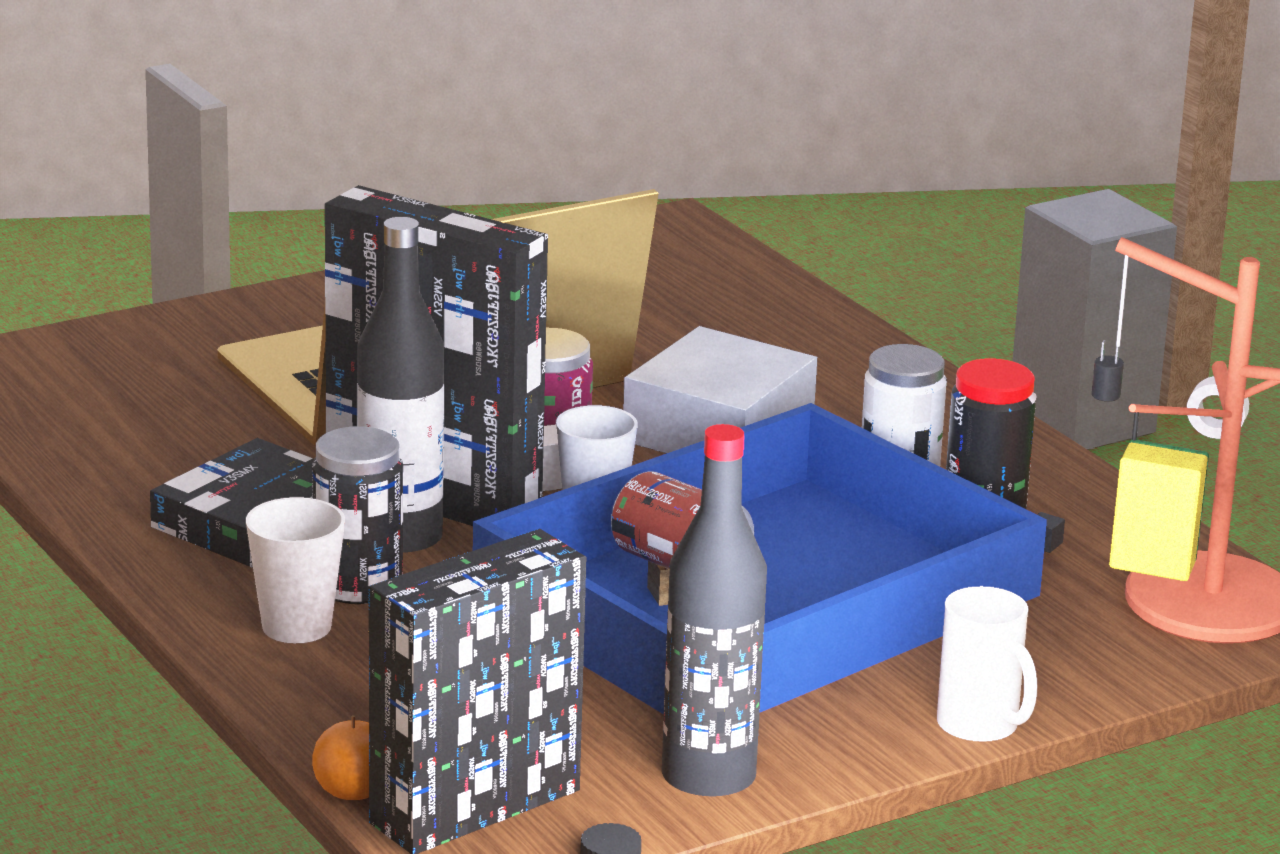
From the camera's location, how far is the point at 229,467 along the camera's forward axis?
3.253 metres

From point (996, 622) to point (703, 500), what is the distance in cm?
32.8

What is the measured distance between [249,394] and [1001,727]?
917 mm

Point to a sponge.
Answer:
[1159, 509]

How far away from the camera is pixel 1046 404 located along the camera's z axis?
5.067m

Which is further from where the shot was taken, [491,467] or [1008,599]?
[491,467]

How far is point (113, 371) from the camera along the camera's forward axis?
3522mm

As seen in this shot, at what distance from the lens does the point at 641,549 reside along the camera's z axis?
3.075 meters

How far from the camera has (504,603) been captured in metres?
2.710

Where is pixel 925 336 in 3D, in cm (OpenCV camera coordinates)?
(42.9, -13.6, 539.2)

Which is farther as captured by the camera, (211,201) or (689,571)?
(211,201)

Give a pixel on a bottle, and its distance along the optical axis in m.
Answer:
[715,634], 2.774 m

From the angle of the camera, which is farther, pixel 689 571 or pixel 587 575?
pixel 587 575

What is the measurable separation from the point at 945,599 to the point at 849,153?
286.9 centimetres

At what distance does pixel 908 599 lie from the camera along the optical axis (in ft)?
9.965

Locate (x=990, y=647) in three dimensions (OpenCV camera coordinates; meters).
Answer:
(0.283, 0.178, 2.891)

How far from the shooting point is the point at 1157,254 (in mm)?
3040

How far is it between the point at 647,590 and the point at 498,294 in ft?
0.951

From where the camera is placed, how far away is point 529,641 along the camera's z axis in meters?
2.741
